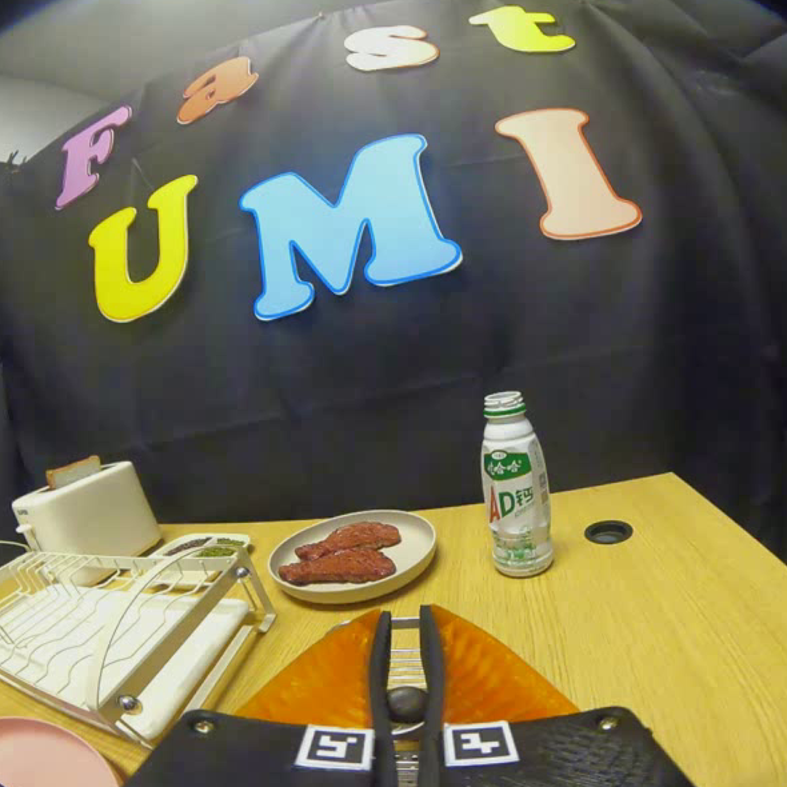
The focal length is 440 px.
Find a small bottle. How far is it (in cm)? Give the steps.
Location: (516, 487)
Opposite edges: (483, 487), (547, 481)
Size in pixels = √((547 - 483)² + (487 - 481)²) = 64 px
Real size ≈ 5.8 cm
Depth = focal length × real size / size in pixels = 440 × 5.8 / 64 = 39.9 cm
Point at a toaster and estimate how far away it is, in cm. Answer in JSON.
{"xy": [88, 507], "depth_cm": 51.2}
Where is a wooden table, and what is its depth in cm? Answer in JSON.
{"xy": [718, 660], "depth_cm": 20.4}
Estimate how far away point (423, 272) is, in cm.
59.9
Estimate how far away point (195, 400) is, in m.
0.714
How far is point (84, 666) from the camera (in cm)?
27.7
